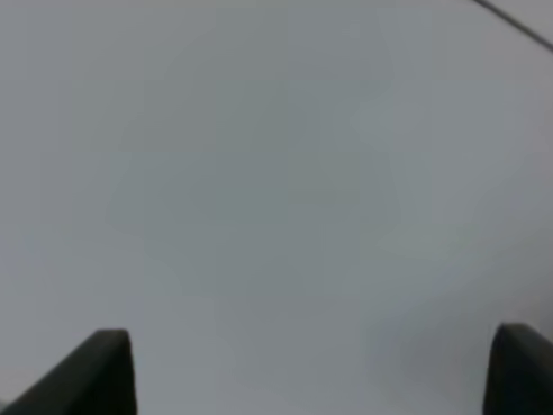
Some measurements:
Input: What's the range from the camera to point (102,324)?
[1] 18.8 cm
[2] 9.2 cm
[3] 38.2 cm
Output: [3] 38.2 cm
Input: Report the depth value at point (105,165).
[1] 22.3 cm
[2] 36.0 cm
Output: [2] 36.0 cm
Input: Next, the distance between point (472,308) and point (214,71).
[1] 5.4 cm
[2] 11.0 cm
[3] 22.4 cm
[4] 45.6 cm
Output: [3] 22.4 cm
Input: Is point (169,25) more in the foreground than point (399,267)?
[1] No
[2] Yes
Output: [2] Yes
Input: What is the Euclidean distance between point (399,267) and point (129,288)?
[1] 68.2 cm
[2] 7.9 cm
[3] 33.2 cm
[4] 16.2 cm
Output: [4] 16.2 cm
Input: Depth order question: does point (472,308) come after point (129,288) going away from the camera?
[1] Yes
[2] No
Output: [1] Yes
